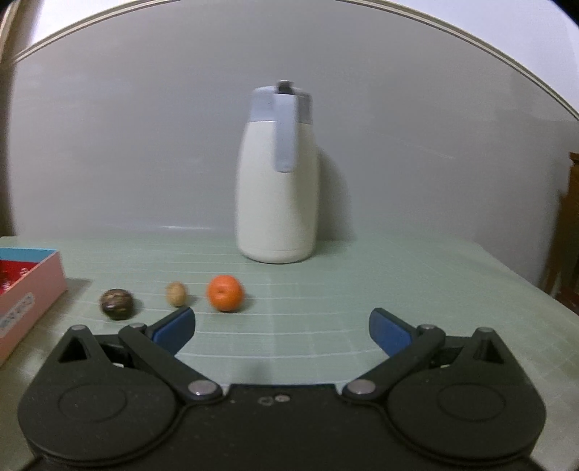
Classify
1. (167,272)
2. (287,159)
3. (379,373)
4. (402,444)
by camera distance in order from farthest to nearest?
(167,272), (287,159), (379,373), (402,444)

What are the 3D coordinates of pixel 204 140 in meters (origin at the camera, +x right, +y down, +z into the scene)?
(-0.143, -0.194, 0.450)

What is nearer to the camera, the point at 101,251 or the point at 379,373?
the point at 379,373

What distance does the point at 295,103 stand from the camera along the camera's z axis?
294 millimetres

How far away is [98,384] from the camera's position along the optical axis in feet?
0.16

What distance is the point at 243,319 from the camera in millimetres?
262

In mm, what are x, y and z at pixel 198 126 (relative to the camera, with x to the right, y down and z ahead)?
(-154, -220, 441)

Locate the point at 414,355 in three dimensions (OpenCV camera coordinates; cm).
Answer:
(3.9, 3.2, 6.8)

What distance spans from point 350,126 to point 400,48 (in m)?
0.22

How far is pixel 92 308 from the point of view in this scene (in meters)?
0.24

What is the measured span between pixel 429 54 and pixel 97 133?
718 mm

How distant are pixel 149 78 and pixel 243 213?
34.5cm

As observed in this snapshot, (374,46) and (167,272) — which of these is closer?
(167,272)

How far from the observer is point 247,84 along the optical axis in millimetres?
420

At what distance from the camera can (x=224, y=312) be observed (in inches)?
10.68

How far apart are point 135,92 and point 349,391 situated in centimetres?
57.6

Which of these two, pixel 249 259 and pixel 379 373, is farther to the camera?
pixel 249 259

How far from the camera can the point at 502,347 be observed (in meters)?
0.06

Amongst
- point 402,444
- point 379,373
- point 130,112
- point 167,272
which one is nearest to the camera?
point 402,444

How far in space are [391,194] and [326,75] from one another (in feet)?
0.86

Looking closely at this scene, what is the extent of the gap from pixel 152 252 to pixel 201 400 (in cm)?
40.8

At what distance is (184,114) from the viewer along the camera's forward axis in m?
0.43

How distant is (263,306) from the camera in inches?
11.36
